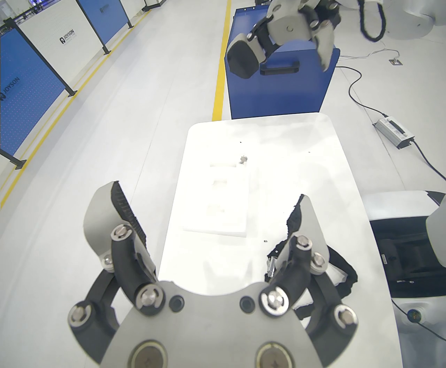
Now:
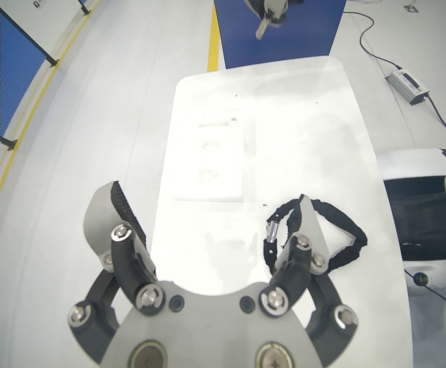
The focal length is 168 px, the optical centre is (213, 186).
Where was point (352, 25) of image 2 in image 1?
[342, 78]
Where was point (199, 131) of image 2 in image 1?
[208, 171]
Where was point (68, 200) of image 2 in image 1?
[69, 223]
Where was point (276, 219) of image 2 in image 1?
[275, 255]
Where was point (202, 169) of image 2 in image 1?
[210, 205]
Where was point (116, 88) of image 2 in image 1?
[129, 121]
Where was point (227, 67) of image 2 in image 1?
[233, 117]
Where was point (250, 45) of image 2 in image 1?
[254, 100]
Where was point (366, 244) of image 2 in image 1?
[356, 280]
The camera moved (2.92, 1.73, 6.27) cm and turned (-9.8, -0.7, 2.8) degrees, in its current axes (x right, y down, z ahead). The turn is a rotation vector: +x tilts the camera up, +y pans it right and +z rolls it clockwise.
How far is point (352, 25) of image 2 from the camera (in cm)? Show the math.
In image 1: (342, 78)
Lens distortion: too large to triangulate
Depth by eye ≈ 137.7 cm
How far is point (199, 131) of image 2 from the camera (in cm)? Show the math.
In image 1: (208, 171)
Lens distortion: small
Corrected for the turn = (208, 171) rotated by (9.8, 0.7, -2.8) degrees = (208, 142)
Shift in y = 142 - 131 = 11 px
Pixels from centre = 142 - 186 = -44 px
Depth = (focal length * move down - pixels from centre * move ahead) / shift = (168 * 1.73 - (-44) * 6.27) / 11 = (290.64 - (-275.88)) / 11 = 566.52 / 11 = 51.5 cm
